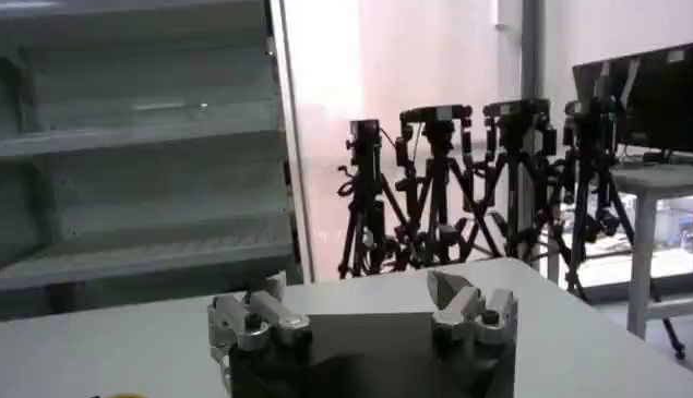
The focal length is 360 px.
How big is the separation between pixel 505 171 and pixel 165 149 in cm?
129.5

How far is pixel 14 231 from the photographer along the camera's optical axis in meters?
1.194

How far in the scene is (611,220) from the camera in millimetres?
1146

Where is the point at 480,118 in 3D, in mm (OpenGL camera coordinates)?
(608, 365, -1633)

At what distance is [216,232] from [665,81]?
1.627 meters

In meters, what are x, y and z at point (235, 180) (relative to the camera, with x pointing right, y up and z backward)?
(-0.421, 0.070, -1.374)

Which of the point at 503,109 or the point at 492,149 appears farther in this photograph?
the point at 492,149

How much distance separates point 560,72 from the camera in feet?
5.449

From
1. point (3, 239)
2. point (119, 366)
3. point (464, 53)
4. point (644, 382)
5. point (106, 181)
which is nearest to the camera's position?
point (644, 382)

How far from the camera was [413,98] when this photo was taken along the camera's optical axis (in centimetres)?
163.0

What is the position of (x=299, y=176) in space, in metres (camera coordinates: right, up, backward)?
(-0.182, 0.088, -1.411)

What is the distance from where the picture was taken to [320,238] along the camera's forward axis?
60.24 inches

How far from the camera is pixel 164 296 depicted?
4.562 feet

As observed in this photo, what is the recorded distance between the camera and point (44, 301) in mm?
1276

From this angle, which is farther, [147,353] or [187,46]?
[187,46]

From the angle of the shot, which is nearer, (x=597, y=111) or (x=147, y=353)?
(x=147, y=353)

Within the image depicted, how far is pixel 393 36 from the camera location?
1.581 m

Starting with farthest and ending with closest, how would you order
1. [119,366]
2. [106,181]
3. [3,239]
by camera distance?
[106,181] → [3,239] → [119,366]

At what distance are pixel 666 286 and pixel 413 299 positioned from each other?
2000 millimetres

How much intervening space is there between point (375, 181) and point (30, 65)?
1290 millimetres

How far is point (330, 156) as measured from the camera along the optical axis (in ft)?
4.912

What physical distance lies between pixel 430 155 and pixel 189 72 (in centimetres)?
92.7

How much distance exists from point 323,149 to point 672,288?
6.181 ft
